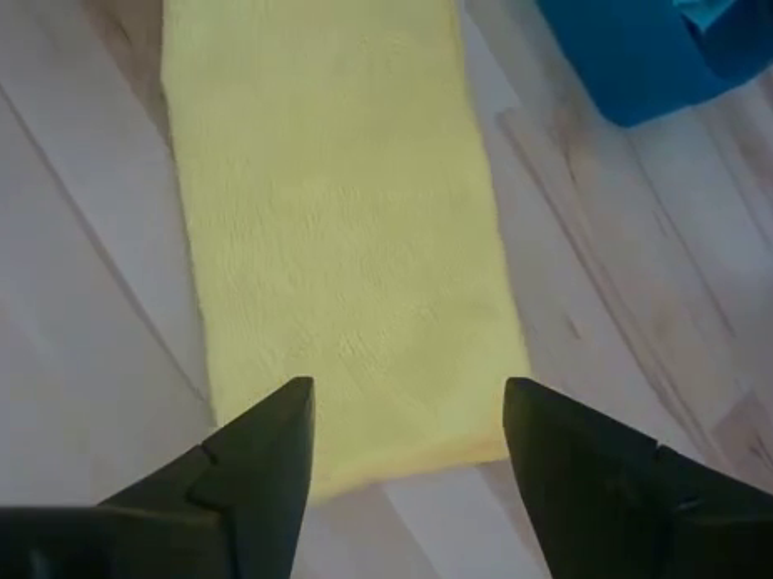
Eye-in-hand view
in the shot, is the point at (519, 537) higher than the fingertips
Nope

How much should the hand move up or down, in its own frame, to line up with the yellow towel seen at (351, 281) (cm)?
2.2 cm down

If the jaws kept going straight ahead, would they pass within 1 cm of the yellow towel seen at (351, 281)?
Nope

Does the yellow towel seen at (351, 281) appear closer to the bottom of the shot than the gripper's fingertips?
Nope

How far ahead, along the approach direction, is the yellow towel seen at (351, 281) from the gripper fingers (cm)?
About 13.9 cm

